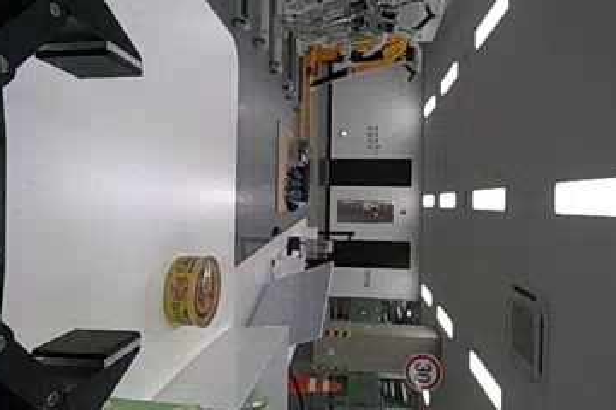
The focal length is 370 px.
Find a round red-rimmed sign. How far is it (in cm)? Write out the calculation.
Pixel: (423, 368)
Edges: (404, 372), (442, 372)
Apparent span = 442 - 404 = 38 px
Physical span ≈ 44.9 cm
Distance = focal length × physical span / apparent span = 370 × 44.9 / 38 = 437.2 cm
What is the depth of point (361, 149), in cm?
1046.4
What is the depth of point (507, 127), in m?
4.579
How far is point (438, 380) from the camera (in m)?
4.485
